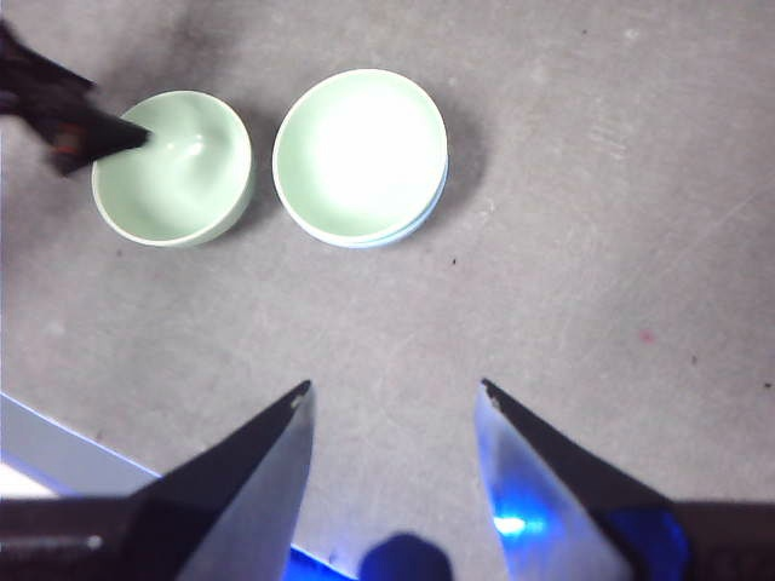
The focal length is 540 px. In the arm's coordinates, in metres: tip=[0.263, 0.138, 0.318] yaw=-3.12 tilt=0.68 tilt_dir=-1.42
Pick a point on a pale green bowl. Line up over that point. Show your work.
Pale green bowl: pixel (176, 190)
Going straight down, the gripper lands at: (432, 438)
Gap right in the image ≈ -0.229 m
Gap up in the image ≈ 0.213 m
Image right, in the arm's axes = (cos(yaw), sin(yaw)) = (cos(-3.12), sin(-3.12)) = (-1.000, -0.022)
Image up, in the arm's axes = (-sin(yaw), cos(yaw)) = (0.022, -1.000)
Move = gap right · image right + gap up · image up = -0.229 · (-1.000, -0.022) + 0.213 · (0.022, -1.000) = (0.234, -0.208) m
New position = tip + move = (0.263, 0.138) + (0.234, -0.208) = (0.497, -0.070) m
Distance to move = √(0.234² + (-0.208)²) = 0.313 m
Lined up already (within 0.02 m)? 0.313 ≥ 0.02, so no
